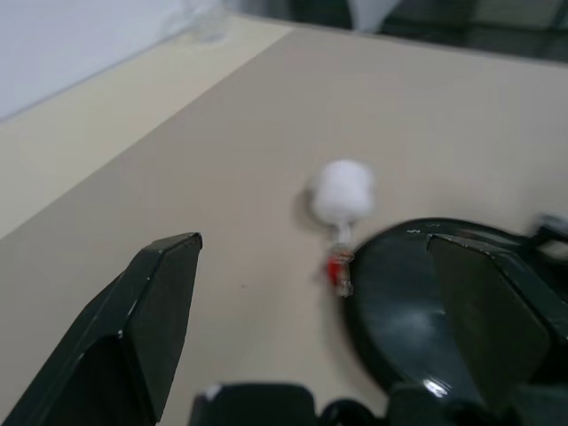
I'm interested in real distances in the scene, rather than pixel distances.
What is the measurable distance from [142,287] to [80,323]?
0.038 feet

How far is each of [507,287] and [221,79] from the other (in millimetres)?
545

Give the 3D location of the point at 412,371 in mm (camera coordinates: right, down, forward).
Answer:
(74, 91, 198)

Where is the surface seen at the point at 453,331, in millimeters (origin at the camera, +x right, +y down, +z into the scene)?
(43, 30, 87)

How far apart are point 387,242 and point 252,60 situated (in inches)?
17.74

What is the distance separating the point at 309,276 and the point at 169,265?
0.202 metres

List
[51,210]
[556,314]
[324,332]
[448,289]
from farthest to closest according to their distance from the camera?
[51,210] → [324,332] → [448,289] → [556,314]

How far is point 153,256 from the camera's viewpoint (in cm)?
7.5

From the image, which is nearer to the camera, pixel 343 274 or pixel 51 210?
pixel 343 274

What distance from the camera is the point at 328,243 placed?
29.2 centimetres

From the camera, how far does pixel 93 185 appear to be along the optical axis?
0.378 meters

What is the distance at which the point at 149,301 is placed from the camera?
0.066m

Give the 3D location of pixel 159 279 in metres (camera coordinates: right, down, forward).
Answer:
(-0.025, 0.013, 0.071)

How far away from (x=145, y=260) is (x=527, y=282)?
0.255 ft

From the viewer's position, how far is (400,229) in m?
0.274

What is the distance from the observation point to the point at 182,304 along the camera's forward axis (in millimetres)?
84

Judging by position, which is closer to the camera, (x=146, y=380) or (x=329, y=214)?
(x=146, y=380)

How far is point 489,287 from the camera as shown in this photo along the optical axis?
0.241ft

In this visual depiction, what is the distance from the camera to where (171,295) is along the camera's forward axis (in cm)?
7.7

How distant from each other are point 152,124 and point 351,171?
293 mm

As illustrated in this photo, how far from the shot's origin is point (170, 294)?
0.251 feet

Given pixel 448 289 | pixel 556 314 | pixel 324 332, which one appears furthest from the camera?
pixel 324 332

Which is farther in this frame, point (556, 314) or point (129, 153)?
point (129, 153)
